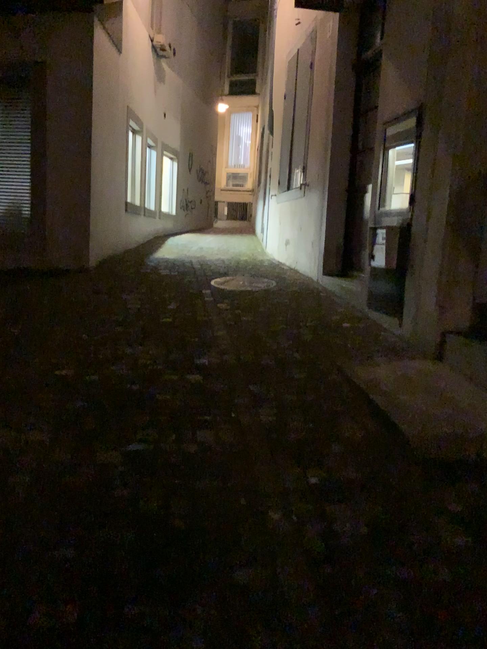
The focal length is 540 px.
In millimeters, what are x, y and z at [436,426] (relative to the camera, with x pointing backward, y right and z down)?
(-2316, 833, 467)

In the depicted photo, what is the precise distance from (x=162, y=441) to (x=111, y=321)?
6.40ft

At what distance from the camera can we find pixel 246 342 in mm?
3711

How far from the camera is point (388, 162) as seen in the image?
13.5 feet

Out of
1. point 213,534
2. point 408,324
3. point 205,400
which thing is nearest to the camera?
point 213,534

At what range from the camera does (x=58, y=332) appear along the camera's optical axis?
12.3 feet

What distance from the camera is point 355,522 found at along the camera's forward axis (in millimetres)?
1868

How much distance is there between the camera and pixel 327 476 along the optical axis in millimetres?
2133

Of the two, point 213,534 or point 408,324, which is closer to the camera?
point 213,534

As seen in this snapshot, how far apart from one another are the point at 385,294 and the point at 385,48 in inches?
77.2

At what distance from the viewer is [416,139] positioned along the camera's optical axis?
12.1 ft

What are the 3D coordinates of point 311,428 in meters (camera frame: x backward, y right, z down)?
(-2.50, 0.32, 0.52)

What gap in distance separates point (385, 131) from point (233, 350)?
7.03ft

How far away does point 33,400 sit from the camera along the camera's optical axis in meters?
2.58

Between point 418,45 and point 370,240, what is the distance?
1434 mm

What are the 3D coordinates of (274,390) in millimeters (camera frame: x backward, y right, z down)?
(-2891, 169, 392)

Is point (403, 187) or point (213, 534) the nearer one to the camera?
point (213, 534)

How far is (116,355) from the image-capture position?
3.32 metres

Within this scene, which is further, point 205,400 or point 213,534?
point 205,400

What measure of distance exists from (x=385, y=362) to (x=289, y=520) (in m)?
1.63

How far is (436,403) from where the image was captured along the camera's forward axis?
2578 millimetres

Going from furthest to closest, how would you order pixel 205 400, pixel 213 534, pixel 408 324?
pixel 408 324, pixel 205 400, pixel 213 534

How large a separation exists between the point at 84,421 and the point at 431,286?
7.55 ft
